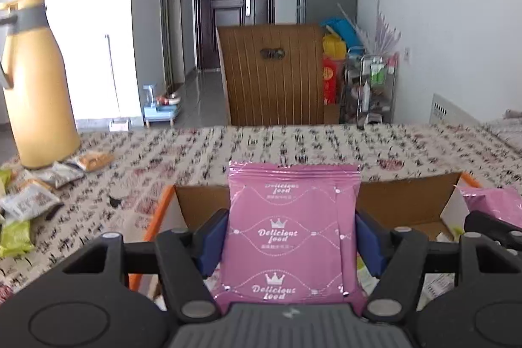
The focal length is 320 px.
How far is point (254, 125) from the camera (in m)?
1.150
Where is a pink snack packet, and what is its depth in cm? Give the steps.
Position in the image: (292, 236)
Opposite edges: (226, 235), (355, 238)
Size in pixels = √((355 - 226)² + (238 - 235)²) = 129 px
Physical size ≈ 5.3 cm
Distance = focal length · physical size / size in pixels = 320 · 5.3 / 129 = 13.1 cm
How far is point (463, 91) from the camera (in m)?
1.251
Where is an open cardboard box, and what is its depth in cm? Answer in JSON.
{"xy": [405, 204], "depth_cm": 33.7}
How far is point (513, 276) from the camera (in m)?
0.060
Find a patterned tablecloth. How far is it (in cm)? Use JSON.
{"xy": [299, 147], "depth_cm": 55.3}
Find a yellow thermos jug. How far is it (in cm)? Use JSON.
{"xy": [37, 83], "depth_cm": 41.1}
